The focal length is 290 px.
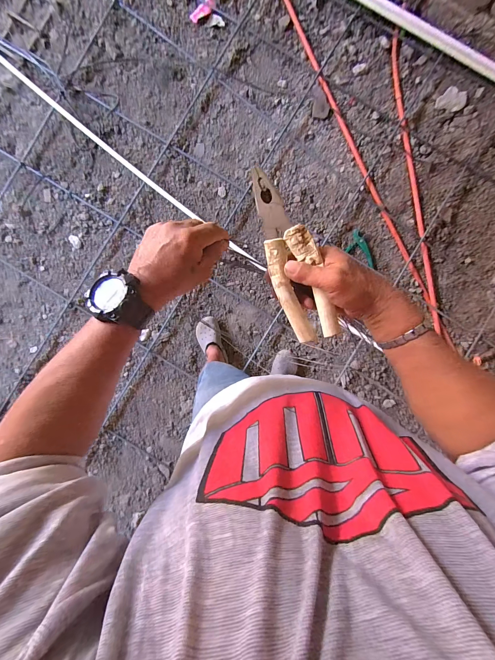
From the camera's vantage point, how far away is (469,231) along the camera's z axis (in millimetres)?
1292

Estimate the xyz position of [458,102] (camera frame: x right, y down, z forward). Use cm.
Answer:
(92.6, -99.9, 125.9)

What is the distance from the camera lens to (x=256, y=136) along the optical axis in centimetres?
125.9

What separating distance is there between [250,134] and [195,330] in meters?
0.895

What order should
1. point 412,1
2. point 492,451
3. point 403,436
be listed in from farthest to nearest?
point 412,1 > point 403,436 > point 492,451

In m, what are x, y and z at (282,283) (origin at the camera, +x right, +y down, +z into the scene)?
(0.041, -0.054, 0.335)

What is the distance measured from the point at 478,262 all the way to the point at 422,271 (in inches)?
10.77

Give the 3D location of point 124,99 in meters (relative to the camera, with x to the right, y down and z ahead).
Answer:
(-0.533, -1.001, 1.246)

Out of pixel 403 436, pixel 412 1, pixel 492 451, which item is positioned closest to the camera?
pixel 492 451

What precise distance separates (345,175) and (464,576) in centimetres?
140.6

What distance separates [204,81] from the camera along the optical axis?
4.076 feet

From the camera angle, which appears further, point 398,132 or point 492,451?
point 398,132

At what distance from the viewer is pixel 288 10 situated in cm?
123.6

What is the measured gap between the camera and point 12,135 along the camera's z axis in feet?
4.057

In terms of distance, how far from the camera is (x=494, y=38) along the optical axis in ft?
3.971

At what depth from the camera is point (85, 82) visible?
1.231 metres

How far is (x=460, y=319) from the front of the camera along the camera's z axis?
4.295 feet

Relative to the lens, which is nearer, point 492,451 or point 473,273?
point 492,451

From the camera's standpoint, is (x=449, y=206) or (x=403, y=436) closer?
(x=403, y=436)

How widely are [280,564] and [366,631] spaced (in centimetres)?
4.8

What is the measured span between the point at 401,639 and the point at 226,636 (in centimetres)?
8.5

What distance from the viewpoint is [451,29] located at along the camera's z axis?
4.110 feet

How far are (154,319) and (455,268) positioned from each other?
1.383 meters
